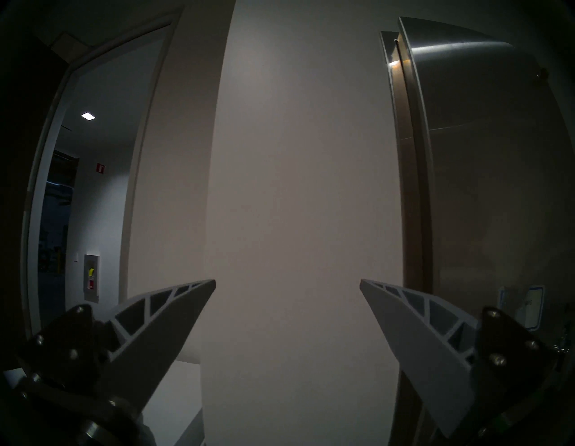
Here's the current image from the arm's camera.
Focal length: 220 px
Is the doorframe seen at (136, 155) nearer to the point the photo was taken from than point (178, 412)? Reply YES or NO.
NO

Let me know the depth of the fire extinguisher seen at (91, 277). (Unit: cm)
257.7 cm

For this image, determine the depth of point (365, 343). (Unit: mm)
265 mm

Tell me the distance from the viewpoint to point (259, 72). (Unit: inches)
13.6 in

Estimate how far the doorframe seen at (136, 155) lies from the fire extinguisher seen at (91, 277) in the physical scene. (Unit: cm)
301.0 cm

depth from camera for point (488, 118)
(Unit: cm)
22.7 cm

